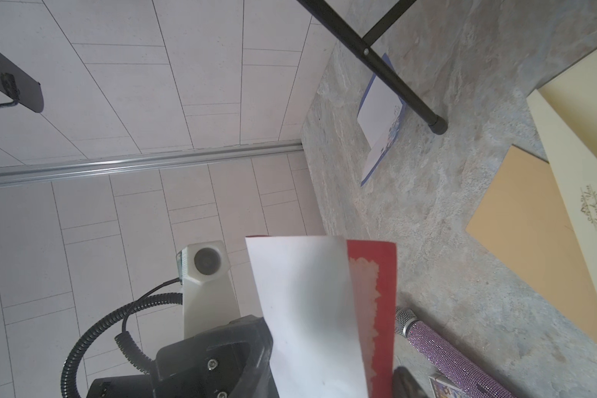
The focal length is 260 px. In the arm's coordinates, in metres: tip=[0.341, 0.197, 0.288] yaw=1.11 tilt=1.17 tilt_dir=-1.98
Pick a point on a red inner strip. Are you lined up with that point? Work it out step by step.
Red inner strip: pixel (381, 305)
Spot straight below the gripper: (330, 376)
Offset right in the picture ≈ 0.002 m
Offset up in the picture ≈ 0.028 m
Picture right, in the arm's axes = (cos(yaw), sin(yaw)) = (cos(1.11), sin(1.11)) = (0.445, 0.896)
Picture up, in the arm's axes = (-sin(yaw), cos(yaw)) = (-0.896, 0.445)
Move = offset right × picture right + offset up × picture up = 0.002 × (0.445, 0.896) + 0.028 × (-0.896, 0.445) = (-0.024, 0.014) m
Target = tip + move = (0.341, 0.197) + (-0.024, 0.014) = (0.317, 0.211) m
Distance to move = √((-0.024)² + 0.014²) = 0.028 m
Lined up (within 0.02 m)? 0.028 ≥ 0.02, so no
